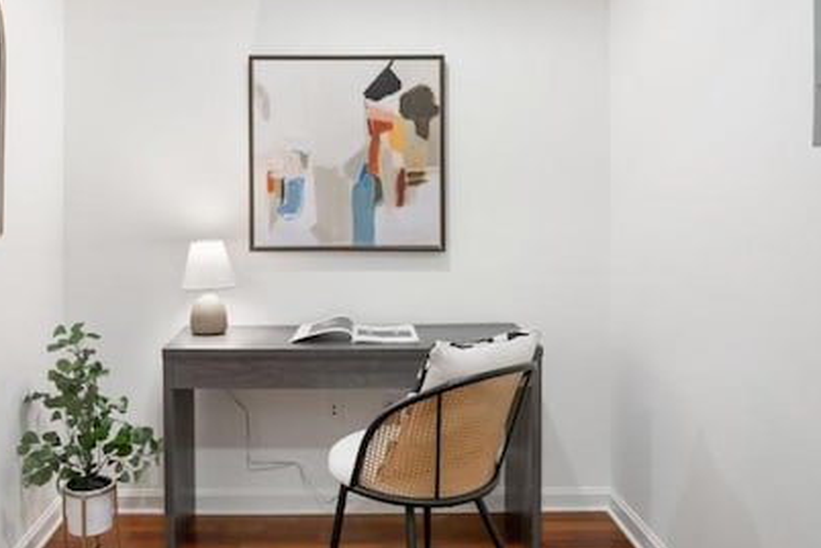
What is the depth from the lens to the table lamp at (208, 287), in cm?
281.1
